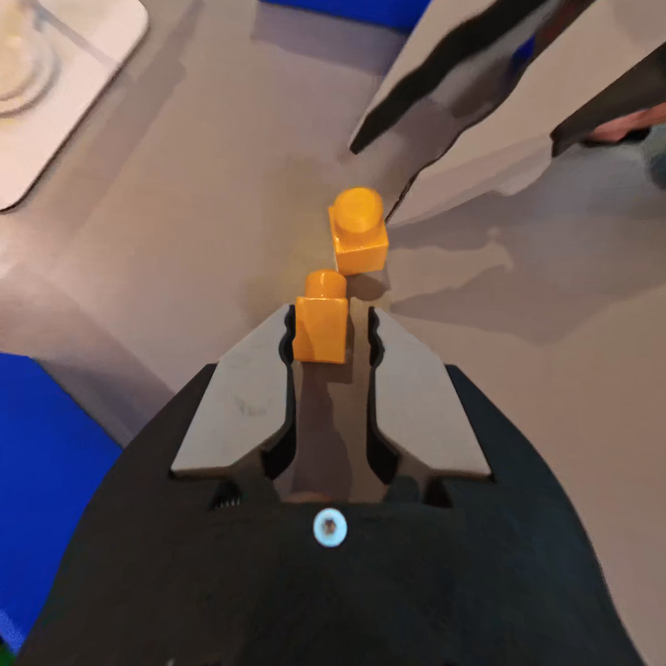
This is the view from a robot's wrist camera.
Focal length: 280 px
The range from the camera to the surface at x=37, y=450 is 14 centimeters.
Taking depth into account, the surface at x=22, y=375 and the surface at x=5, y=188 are 17 centimeters apart.
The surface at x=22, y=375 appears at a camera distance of 18 centimeters.
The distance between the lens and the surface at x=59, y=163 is 23 centimeters.
